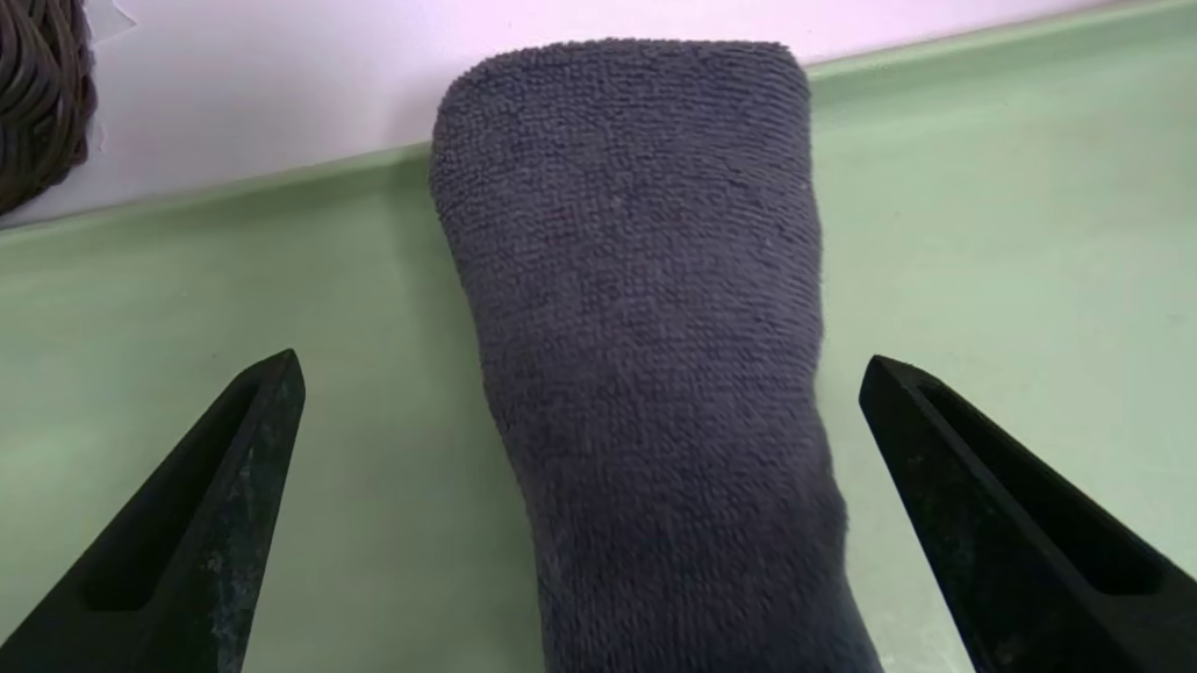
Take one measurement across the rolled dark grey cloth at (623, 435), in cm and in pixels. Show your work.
Real size ≈ 4.7 cm
Endpoints: (507, 453), (818, 407)
Size in pixels = √((818 − 507)² + (453 − 407)²) = 314 px
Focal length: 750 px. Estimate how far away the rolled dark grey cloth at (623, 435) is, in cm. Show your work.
Distance = focal length × real size ÷ size in pixels = 750 × 4.7 ÷ 314 = 11.2 cm
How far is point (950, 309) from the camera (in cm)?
14.7
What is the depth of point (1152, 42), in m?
0.14
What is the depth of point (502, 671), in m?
0.15
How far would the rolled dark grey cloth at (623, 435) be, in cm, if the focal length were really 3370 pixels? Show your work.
Distance = focal length × real size ÷ size in pixels = 3370 × 4.7 ÷ 314 = 50.4 cm
